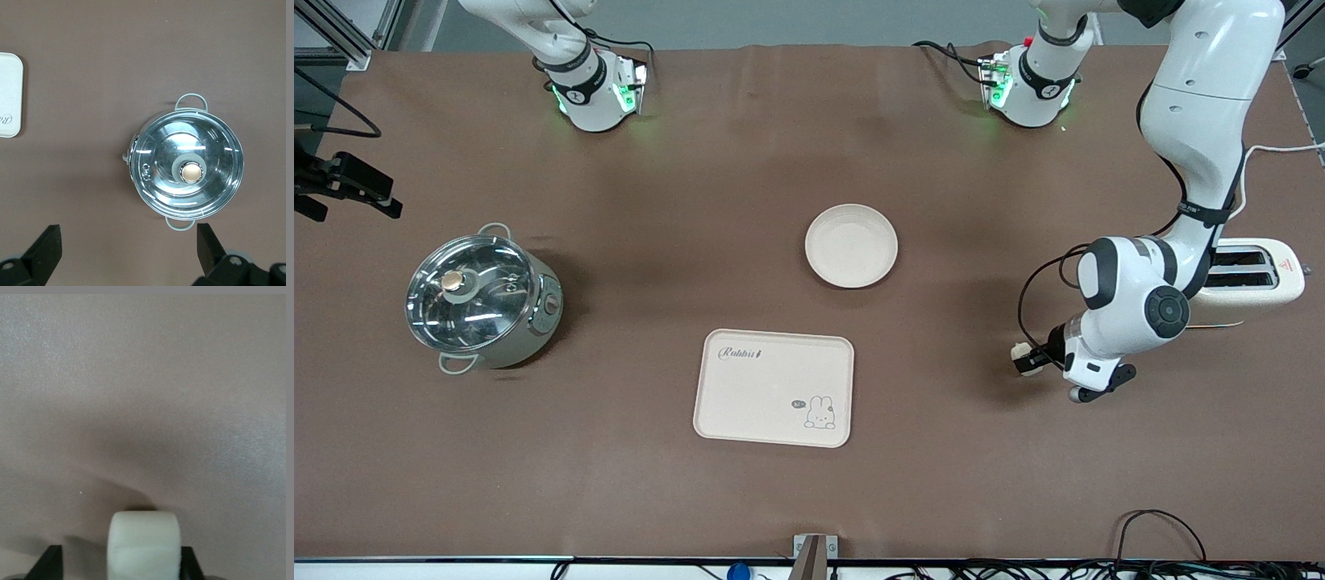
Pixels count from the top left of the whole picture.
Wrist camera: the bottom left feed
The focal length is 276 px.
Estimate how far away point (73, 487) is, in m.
0.157
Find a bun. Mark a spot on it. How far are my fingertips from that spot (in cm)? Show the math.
Where the fingertips would meet: at (119, 568), depth: about 16.4 cm
Bun: at (143, 564), depth: about 13.2 cm
Ahead = object depth - fingertip depth = 13.2 - 16.4 = -3.2 cm
Right of the fingertips: about 1.4 cm
Down from the fingertips: about -1.4 cm
Total distance = sqrt(ahead^2 + right^2 + down^2) = sqrt((-3.2)^2 + 1.4^2 + (-1.4)^2) = 3.8 cm
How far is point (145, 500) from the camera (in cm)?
16.4
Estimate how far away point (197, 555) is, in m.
0.177
